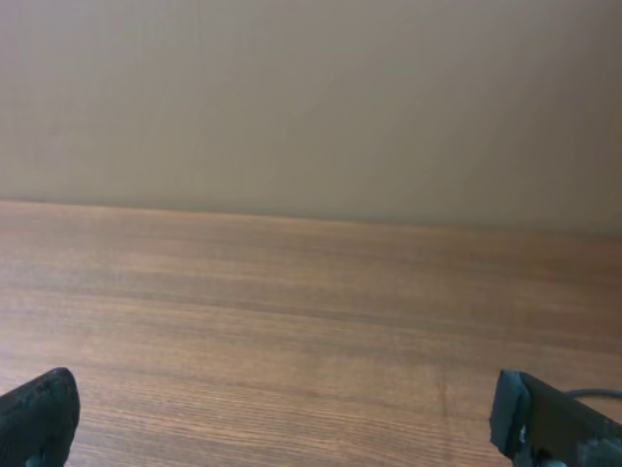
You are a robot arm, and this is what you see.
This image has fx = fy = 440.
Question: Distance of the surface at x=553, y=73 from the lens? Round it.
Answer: 54 cm

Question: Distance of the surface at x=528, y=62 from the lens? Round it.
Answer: 53 cm

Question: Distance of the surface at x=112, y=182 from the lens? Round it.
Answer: 66 cm

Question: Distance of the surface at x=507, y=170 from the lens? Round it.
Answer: 60 cm

